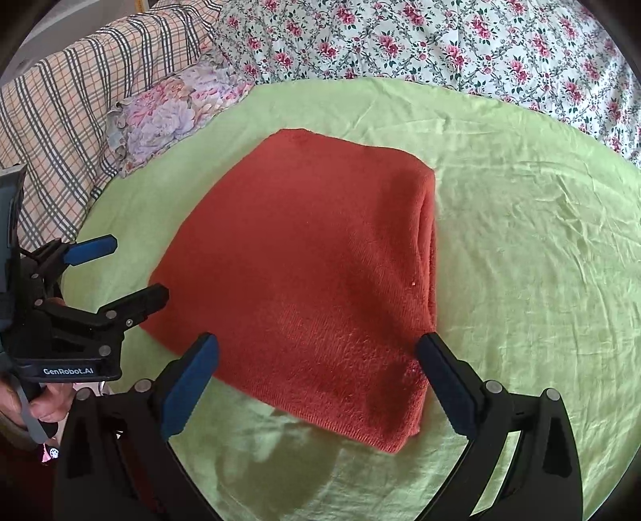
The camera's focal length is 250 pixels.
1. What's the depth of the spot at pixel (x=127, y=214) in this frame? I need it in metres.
0.360 m
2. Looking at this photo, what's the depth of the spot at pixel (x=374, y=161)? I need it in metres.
0.254 m
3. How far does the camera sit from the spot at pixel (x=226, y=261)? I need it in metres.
0.186 m
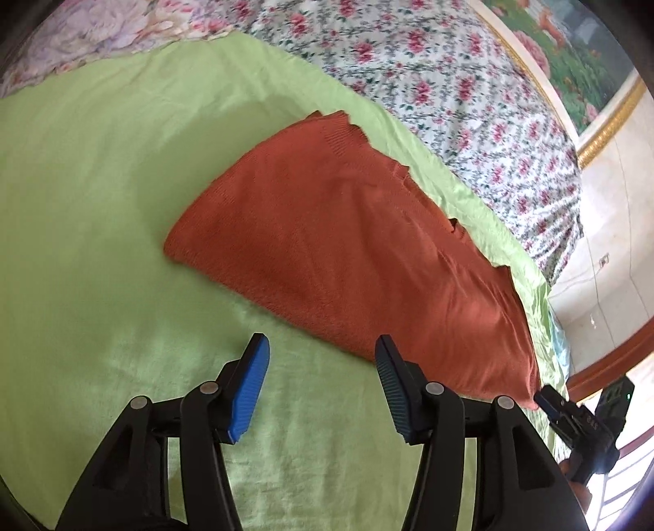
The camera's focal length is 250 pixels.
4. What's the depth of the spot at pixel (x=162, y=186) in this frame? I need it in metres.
0.142 m
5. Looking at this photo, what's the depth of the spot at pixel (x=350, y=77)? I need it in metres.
0.411 m
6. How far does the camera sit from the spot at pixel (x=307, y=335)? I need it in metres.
0.155 m
